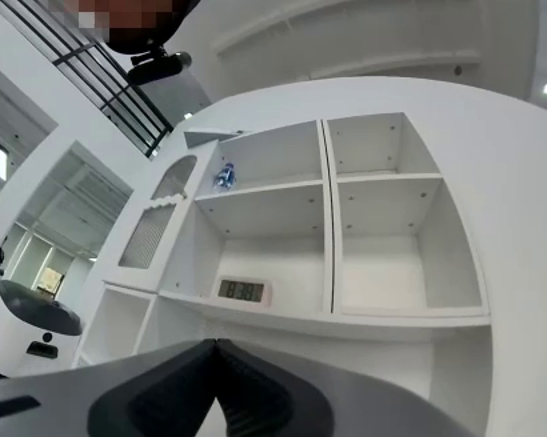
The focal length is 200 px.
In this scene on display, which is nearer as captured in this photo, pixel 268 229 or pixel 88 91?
pixel 268 229

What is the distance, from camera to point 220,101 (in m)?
2.264

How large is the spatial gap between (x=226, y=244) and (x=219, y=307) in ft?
1.351

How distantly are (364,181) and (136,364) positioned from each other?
517mm

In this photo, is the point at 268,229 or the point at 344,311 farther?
the point at 268,229

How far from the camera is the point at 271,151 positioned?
80.0cm

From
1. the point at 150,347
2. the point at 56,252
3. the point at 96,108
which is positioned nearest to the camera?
the point at 150,347

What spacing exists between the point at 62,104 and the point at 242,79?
3.592m

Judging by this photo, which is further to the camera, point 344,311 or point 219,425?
point 219,425

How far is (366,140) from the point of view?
697 mm

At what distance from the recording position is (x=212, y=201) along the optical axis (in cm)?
60.1

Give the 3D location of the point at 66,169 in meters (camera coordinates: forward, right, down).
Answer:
(1.651, -2.481, -0.716)

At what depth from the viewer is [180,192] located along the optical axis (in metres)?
0.629

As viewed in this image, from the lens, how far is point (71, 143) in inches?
47.46

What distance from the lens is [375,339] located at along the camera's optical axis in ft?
1.423

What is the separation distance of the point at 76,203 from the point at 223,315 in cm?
337.2

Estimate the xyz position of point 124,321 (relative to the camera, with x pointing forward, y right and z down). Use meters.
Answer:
(0.518, -0.508, 0.362)

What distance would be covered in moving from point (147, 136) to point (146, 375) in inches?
124.66

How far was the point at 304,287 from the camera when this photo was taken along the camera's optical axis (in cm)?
59.3

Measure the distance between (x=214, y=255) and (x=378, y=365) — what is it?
0.604m

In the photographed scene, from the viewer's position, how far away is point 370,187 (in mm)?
484

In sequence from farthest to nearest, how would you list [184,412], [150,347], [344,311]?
[150,347] > [344,311] > [184,412]

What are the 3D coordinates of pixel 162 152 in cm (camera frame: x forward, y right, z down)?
(203.1, -122.5, -79.4)
